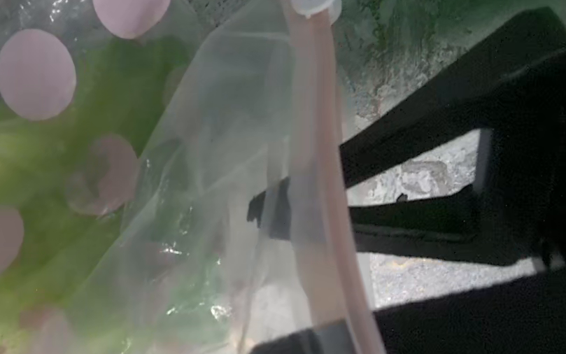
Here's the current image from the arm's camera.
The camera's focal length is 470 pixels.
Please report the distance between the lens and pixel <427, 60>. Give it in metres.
Around 0.28 metres.
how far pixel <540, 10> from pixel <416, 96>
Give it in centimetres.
Around 3 centimetres.
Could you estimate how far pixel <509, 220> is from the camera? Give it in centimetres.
Around 14 centimetres.
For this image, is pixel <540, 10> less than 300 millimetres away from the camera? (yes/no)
Yes.
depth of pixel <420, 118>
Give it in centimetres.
Around 12 centimetres.
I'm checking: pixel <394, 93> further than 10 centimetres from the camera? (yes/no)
Yes.
